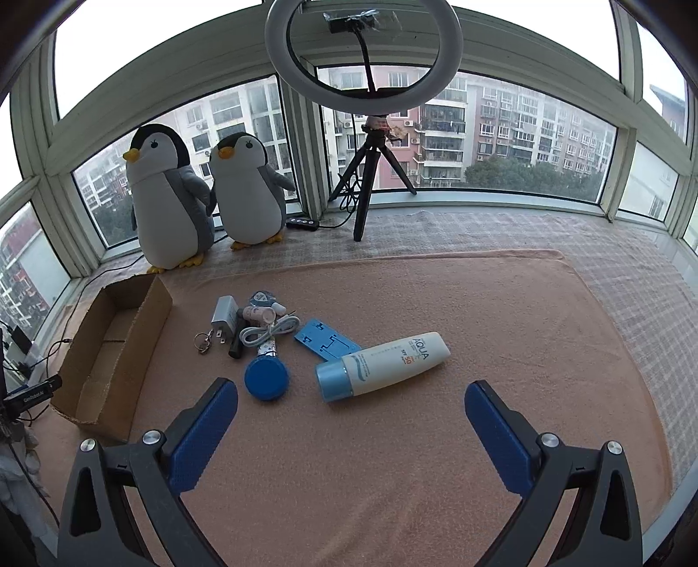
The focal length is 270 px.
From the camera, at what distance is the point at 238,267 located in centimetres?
44.2

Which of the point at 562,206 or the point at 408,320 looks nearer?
the point at 408,320

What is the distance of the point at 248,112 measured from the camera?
0.401m

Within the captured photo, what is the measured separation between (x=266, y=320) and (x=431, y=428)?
21.8 cm

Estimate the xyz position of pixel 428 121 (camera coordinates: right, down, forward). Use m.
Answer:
(0.160, -0.371, 0.443)

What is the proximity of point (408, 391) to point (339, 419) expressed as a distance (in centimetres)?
7.7

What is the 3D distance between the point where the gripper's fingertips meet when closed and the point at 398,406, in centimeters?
15.1

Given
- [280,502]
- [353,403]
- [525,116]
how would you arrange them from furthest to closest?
1. [525,116]
2. [353,403]
3. [280,502]

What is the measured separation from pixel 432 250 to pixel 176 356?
432 mm

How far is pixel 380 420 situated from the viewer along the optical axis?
0.810ft

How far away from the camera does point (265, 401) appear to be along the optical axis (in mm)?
268

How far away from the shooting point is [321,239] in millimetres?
477

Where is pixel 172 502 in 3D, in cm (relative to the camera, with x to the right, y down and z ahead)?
(-4.3, 4.8, 4.0)

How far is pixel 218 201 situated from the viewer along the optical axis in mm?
421

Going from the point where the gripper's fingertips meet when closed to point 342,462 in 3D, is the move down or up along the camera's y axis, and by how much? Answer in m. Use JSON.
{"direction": "down", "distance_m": 0.111}

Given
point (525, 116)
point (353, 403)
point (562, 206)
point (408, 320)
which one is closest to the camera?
point (353, 403)

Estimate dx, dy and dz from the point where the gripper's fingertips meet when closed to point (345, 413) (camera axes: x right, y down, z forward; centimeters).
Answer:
(-0.6, 7.4, 12.6)

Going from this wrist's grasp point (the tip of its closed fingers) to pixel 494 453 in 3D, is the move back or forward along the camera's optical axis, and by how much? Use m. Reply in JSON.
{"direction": "back", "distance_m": 0.054}

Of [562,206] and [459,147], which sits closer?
[459,147]

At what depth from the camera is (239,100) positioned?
376 mm

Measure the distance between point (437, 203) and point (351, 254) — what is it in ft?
0.831

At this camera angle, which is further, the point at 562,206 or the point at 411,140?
the point at 562,206

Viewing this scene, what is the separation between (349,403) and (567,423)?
25.2cm

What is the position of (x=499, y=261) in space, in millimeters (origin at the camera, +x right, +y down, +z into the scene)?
(249, -70, 400)

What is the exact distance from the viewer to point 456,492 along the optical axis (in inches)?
7.31

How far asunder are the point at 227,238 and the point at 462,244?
0.467 metres

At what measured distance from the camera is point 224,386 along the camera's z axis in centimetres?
9.6
